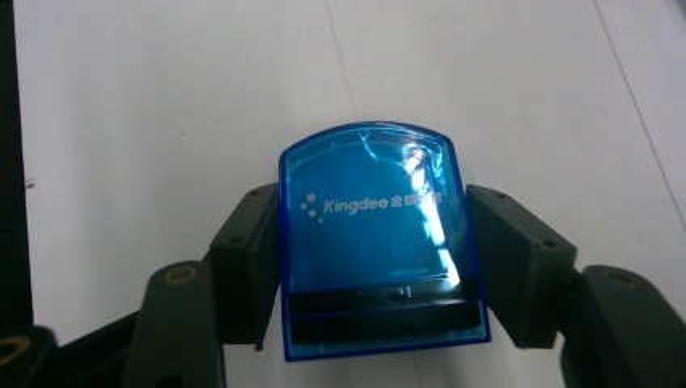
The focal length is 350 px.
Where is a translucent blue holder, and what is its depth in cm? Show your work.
Location: (382, 283)
Opposite edges: (365, 124), (388, 351)
Span in pixels = sqrt((388 - 365)^2 + (351 - 124)^2) = 228 px
Actual span ≈ 5.4 cm
Distance from the camera = focal length * actual span / span in pixels = 350 * 5.4 / 228 = 8.3 cm
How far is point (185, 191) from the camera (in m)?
0.112
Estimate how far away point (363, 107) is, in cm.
11.7
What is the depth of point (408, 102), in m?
0.118
